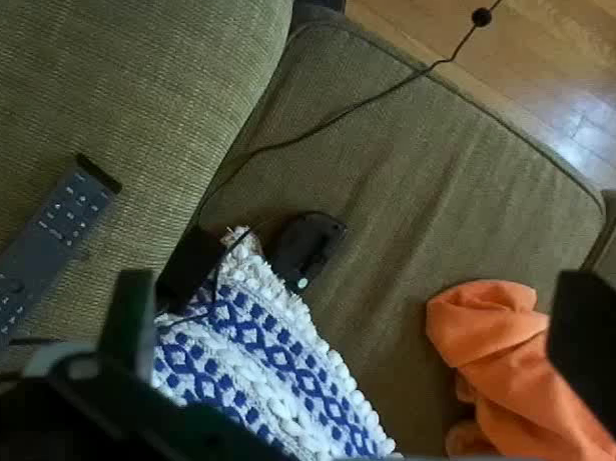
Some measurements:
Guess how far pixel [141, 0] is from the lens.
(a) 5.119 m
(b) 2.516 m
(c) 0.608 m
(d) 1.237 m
(c) 0.608 m

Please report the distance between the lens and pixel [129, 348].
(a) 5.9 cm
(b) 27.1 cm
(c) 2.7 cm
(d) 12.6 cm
(d) 12.6 cm

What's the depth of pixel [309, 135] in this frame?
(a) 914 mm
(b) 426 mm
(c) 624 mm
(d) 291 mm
(a) 914 mm

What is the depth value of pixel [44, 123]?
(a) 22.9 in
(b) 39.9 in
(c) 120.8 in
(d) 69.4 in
(a) 22.9 in

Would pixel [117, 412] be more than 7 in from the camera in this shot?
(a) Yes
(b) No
(b) No

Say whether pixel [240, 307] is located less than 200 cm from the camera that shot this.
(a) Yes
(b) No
(a) Yes

